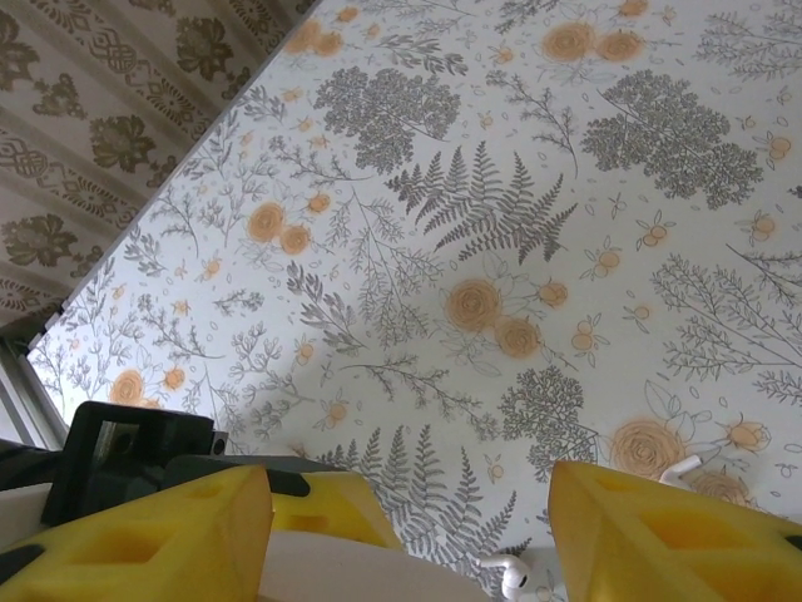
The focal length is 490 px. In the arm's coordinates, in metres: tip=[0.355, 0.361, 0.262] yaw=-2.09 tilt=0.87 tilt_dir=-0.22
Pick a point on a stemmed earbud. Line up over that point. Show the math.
Stemmed earbud: pixel (514, 577)
Going straight down, the gripper lands at: (536, 489)
Offset right in the picture ≈ -0.017 m
Offset up in the picture ≈ -0.049 m
Picture right, in the arm's axes = (cos(yaw), sin(yaw)) = (cos(-2.09), sin(-2.09)) = (-0.496, -0.868)
Picture up, in the arm's axes = (-sin(yaw), cos(yaw)) = (0.868, -0.496)
Move = offset right * picture right + offset up * picture up = -0.017 * (-0.496, -0.868) + (-0.049) * (0.868, -0.496) = (-0.034, 0.039) m
Target = tip + move = (0.355, 0.361) + (-0.034, 0.039) = (0.321, 0.400) m
Length of the move = sqrt((-0.034)^2 + 0.039^2) = 0.052 m
Lined up before moving (within 0.02 m)? 0.052 >= 0.02, so no
